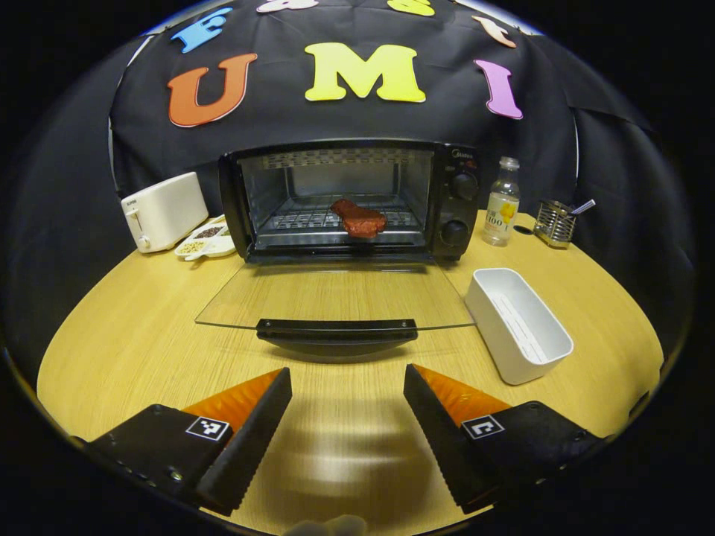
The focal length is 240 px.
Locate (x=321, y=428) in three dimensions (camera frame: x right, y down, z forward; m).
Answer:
(-0.026, 0.139, 0.141)

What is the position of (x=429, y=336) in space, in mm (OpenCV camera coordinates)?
(74, 79, 225)

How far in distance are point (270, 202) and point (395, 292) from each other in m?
0.270

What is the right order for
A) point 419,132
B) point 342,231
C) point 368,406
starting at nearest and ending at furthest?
point 368,406
point 342,231
point 419,132

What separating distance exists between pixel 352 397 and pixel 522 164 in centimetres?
84.1

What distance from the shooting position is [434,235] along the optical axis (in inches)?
11.83

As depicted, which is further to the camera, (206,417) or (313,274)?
(313,274)

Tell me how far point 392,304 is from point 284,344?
13.6 cm

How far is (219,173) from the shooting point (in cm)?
24.2

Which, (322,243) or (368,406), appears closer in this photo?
(368,406)

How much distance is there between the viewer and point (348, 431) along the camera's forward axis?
140mm

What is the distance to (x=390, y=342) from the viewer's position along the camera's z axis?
0.600ft

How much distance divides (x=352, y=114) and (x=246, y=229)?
44.8cm

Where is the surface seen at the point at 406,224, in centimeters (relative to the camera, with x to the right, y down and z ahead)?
(7.5, -7.6, 35.4)

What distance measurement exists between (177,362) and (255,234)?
0.225 metres

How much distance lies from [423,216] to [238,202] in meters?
0.248

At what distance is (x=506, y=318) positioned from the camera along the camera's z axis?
0.228 meters

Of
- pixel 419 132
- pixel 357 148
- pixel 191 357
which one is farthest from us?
pixel 419 132

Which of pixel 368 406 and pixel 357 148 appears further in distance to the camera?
pixel 357 148

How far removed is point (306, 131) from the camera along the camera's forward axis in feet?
1.625

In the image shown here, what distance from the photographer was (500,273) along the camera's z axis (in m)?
0.250

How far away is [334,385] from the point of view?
0.178 metres

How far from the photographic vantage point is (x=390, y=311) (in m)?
0.259
